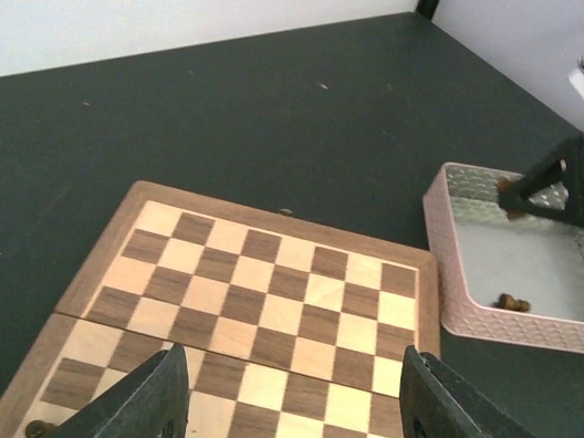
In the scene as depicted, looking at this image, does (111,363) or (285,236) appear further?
(285,236)

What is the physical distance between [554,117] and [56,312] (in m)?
0.68

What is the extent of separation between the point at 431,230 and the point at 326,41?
0.38 m

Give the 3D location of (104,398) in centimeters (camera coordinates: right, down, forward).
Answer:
(-3.0, 2.9, 6.8)

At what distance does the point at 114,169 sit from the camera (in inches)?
17.33

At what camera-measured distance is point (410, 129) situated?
0.56 meters

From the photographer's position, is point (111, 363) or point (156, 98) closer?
point (111, 363)

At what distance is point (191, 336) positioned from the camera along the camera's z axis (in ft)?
1.03

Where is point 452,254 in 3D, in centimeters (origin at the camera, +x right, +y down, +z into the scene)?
(14.1, 3.2, 37.9)

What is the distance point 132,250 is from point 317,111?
30.5 cm

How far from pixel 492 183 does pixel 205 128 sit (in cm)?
32.5

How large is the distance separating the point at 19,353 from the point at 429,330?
31.3cm

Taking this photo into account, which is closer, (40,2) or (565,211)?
(565,211)

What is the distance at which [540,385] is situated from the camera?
0.36 meters

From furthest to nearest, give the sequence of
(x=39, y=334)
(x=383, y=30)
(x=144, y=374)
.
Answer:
1. (x=383, y=30)
2. (x=39, y=334)
3. (x=144, y=374)

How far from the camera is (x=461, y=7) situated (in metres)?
0.78

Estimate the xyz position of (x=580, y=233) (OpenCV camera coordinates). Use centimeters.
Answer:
(31.5, 1.6, 46.7)

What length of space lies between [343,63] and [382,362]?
1.517ft

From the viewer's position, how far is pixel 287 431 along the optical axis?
0.929 feet

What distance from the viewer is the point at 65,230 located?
15.18 inches

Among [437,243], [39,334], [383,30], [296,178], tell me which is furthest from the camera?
[383,30]

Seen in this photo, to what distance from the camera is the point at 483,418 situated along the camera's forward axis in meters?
0.06

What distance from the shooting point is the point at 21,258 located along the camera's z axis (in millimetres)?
362
